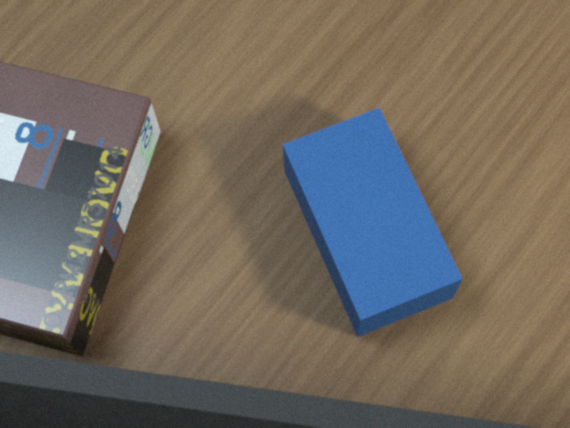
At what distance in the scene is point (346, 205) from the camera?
0.350 meters

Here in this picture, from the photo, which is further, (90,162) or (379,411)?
(90,162)

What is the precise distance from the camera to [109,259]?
362 mm

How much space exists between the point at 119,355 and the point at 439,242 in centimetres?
11.6

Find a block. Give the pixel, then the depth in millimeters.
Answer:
[370, 222], 348 millimeters

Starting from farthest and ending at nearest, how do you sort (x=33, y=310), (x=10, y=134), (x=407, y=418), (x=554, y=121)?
(x=554, y=121)
(x=10, y=134)
(x=33, y=310)
(x=407, y=418)

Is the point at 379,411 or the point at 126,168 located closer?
the point at 379,411

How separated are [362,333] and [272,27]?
126 millimetres

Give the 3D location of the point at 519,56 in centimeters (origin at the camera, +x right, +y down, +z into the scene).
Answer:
(8.9, -6.0, 39.5)

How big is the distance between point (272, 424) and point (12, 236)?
14.3cm

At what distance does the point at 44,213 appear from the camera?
0.346 m

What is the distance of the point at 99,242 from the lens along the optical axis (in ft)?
1.127

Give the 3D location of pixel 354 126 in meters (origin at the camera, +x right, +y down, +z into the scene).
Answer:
(0.024, -0.030, 0.360)

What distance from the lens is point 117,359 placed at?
0.358 m

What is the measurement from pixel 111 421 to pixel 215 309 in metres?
0.096

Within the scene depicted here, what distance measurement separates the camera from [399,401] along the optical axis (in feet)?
1.153

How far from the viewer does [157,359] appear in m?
0.358

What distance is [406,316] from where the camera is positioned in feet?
1.183
